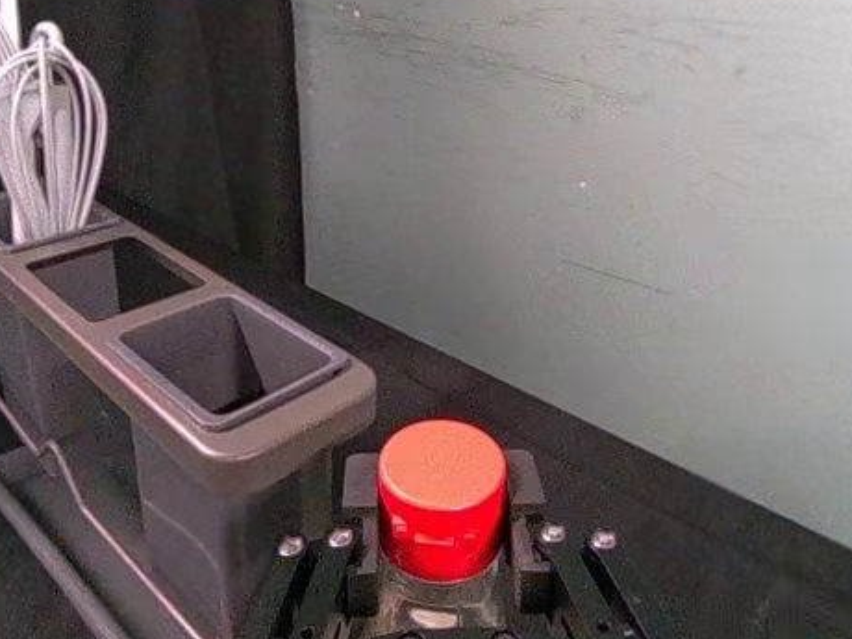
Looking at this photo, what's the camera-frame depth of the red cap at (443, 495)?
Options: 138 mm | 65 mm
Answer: 138 mm
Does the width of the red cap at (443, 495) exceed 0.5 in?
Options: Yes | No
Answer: Yes
